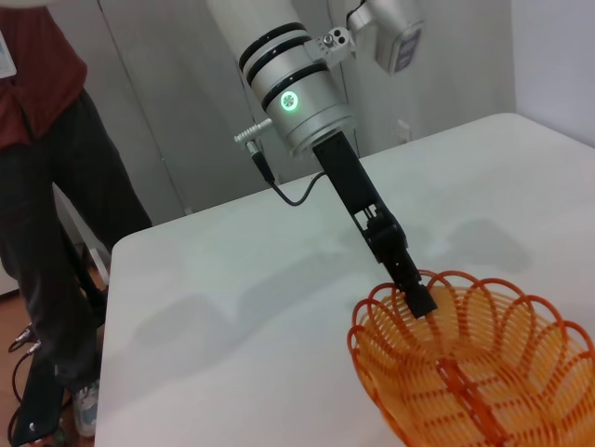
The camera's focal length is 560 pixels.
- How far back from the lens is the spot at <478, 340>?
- 17 inches
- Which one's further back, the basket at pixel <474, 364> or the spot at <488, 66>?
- The spot at <488, 66>
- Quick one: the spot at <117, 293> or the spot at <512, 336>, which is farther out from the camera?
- The spot at <117, 293>
